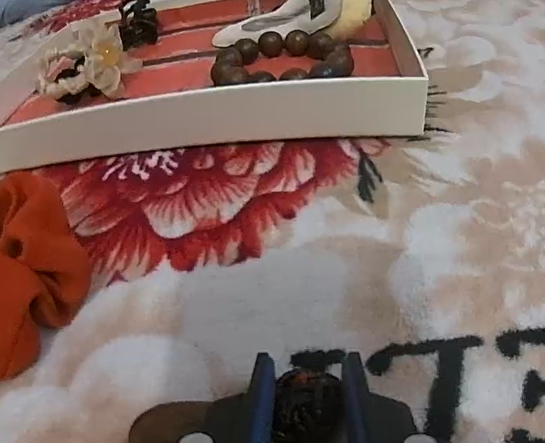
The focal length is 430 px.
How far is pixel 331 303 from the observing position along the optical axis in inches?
5.89

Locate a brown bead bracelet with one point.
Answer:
(284, 59)

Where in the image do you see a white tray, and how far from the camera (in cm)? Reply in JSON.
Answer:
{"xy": [181, 124], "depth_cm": 22.0}

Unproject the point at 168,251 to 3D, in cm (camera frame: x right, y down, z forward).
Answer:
(-4.5, 1.2, 18.1)

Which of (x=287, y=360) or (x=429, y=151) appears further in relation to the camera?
(x=429, y=151)

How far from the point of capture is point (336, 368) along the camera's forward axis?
13.1cm

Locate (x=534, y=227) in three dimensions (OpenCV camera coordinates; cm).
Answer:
(11.0, 0.1, 15.6)

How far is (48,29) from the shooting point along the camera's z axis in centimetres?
56.5

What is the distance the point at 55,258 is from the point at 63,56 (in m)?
0.23

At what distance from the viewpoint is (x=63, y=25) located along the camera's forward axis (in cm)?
57.6

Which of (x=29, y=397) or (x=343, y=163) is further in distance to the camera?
(x=343, y=163)

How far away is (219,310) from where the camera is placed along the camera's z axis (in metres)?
0.15

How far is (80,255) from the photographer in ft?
0.51

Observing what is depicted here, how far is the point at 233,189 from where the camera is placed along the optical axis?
0.677ft

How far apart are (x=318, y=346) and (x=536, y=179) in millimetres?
134

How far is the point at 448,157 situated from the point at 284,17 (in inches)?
7.56

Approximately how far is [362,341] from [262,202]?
0.08m

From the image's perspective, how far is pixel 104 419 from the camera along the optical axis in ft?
0.42

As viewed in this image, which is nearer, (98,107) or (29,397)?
(29,397)
